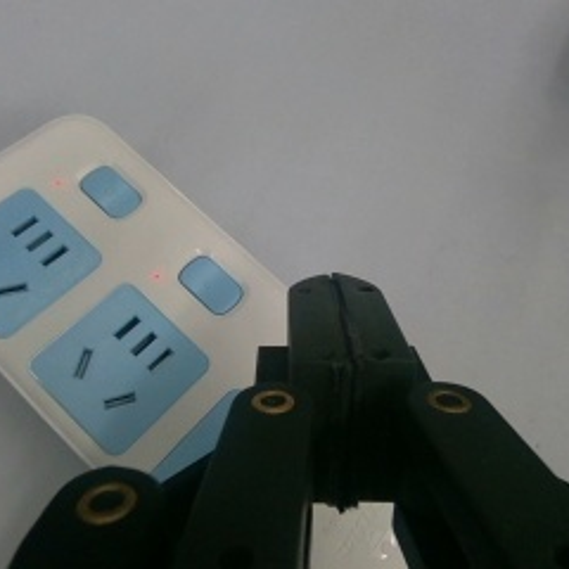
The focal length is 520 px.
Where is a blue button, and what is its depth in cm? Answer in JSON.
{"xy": [105, 186], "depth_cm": 15.3}
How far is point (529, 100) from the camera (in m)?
0.244
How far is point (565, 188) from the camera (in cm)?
22.5
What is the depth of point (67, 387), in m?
0.128
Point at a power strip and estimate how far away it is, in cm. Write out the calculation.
Position in the image: (117, 304)
Edges: (10, 378), (186, 202)
Apparent size = √((186 - 10)² + (378 - 202)²) = 249 px
Actual size ≈ 6.8 cm
Depth = focal length · actual size / apparent size = 520 · 6.8 / 249 = 14.2 cm
